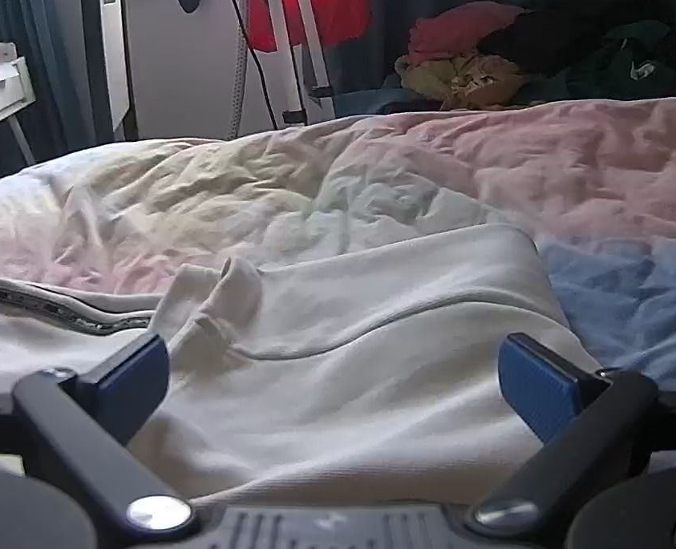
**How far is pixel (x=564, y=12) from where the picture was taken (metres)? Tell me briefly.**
Close to 1.33 m.

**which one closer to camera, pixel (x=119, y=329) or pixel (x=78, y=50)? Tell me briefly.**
Going with pixel (x=119, y=329).

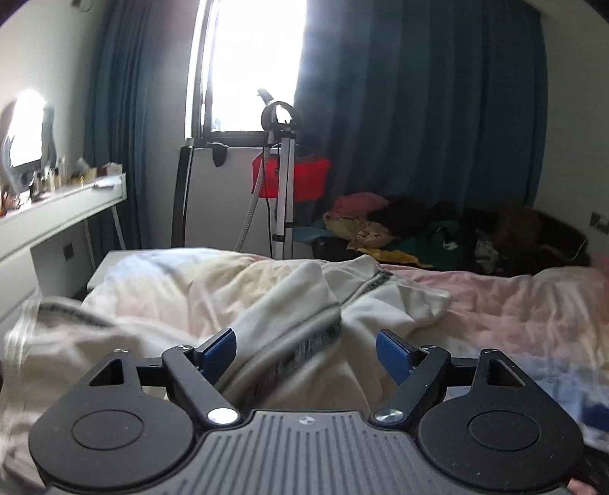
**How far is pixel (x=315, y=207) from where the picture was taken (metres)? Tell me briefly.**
Close to 1.64 m.

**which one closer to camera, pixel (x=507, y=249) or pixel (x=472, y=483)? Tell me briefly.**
Going with pixel (x=472, y=483).

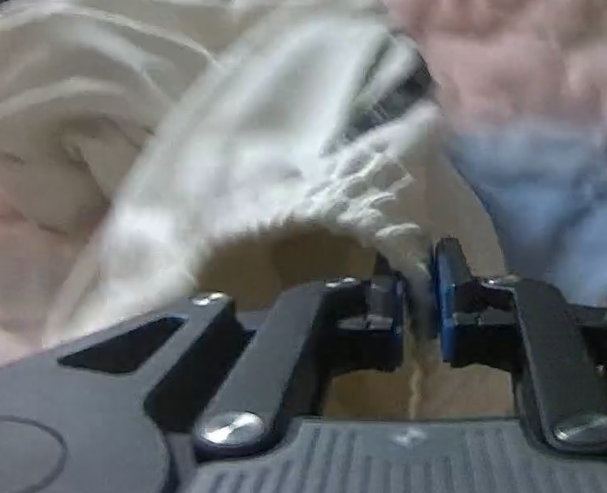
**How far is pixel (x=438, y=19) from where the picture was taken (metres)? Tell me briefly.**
Close to 0.52 m.

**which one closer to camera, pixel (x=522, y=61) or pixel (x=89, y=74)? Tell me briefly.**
Going with pixel (x=89, y=74).

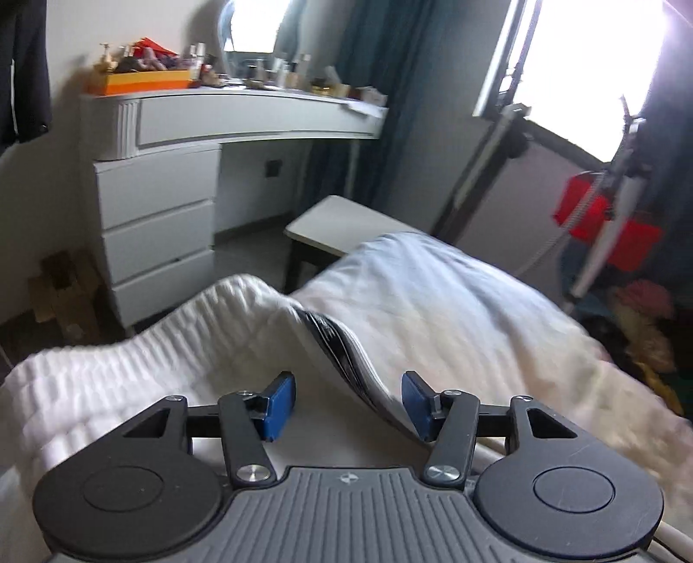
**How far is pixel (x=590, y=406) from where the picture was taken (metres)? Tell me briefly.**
Close to 0.26 m.

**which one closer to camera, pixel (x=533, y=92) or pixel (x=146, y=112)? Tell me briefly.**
Going with pixel (x=146, y=112).

